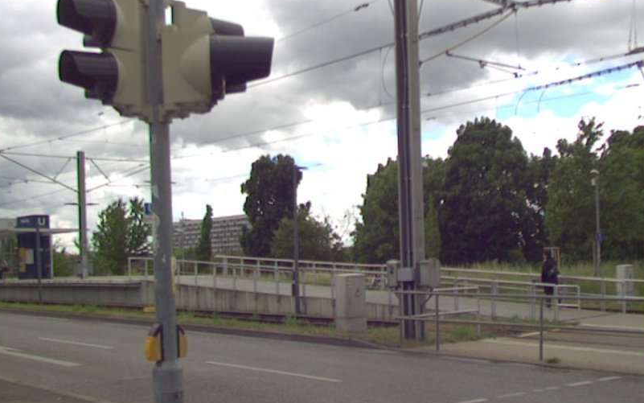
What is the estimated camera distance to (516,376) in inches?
431

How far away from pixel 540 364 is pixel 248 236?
55.3 m

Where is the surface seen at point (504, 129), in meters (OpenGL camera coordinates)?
(11.95, 4.55, -52.72)

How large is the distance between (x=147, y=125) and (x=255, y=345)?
455 inches

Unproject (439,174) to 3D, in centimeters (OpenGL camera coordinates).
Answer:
(782, 173, -5326)

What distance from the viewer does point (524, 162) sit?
50863mm

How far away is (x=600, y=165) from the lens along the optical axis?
35.2m

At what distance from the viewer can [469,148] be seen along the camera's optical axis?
50.4 metres

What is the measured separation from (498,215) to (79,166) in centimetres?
2463

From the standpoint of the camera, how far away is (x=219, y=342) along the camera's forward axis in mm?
16114

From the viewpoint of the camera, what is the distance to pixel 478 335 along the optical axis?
52.8 feet

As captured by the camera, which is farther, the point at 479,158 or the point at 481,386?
the point at 479,158

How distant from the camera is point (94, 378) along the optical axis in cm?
1072

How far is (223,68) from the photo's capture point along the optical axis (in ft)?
13.4

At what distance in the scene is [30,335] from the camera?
17765 millimetres

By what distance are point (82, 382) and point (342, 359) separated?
4224mm

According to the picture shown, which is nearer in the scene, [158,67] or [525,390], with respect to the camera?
[158,67]

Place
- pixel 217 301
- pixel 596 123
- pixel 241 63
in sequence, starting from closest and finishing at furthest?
pixel 241 63, pixel 217 301, pixel 596 123

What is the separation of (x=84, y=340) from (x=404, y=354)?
6.98m

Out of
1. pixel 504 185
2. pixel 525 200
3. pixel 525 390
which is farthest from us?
pixel 525 200

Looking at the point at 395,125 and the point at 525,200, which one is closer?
the point at 395,125

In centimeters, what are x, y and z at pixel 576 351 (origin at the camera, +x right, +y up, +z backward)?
(453, -259, -1409)

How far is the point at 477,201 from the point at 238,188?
25.1 meters
